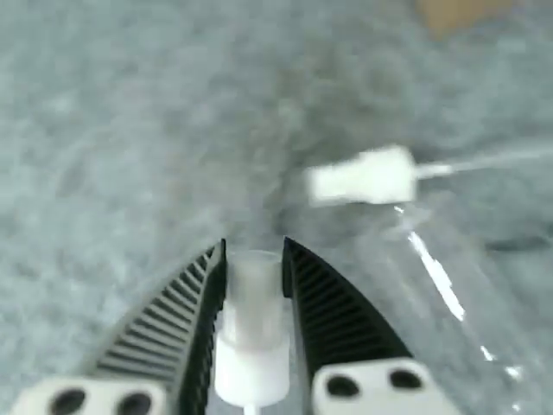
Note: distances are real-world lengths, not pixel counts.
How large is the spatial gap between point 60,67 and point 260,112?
0.110m

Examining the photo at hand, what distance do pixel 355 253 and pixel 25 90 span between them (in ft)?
0.614

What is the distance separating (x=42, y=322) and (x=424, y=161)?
7.64 inches

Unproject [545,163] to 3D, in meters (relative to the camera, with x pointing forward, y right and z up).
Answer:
(0.168, 0.116, 0.020)

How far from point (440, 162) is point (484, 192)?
22 mm

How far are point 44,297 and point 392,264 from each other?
16.4 cm

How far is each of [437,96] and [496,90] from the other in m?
0.025

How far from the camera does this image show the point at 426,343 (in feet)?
0.567

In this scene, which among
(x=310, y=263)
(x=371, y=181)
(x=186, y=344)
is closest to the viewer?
(x=186, y=344)

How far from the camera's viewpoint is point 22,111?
201 mm

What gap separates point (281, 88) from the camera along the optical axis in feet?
0.590

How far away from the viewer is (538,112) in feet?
0.558

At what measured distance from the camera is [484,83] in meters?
0.174

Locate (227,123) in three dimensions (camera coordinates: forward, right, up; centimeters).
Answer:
(17.9, -2.2, 4.0)

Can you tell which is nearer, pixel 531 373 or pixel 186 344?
pixel 186 344

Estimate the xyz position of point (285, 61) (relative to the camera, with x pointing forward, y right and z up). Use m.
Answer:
(0.183, 0.005, 0.069)

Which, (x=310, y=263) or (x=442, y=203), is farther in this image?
(x=442, y=203)

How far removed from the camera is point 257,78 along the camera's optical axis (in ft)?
0.596

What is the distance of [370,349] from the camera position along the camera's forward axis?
3.38 inches

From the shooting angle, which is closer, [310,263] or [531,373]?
[310,263]

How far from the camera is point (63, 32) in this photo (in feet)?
0.669

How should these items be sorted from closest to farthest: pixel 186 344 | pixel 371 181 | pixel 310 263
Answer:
pixel 186 344
pixel 310 263
pixel 371 181

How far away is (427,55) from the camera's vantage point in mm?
178
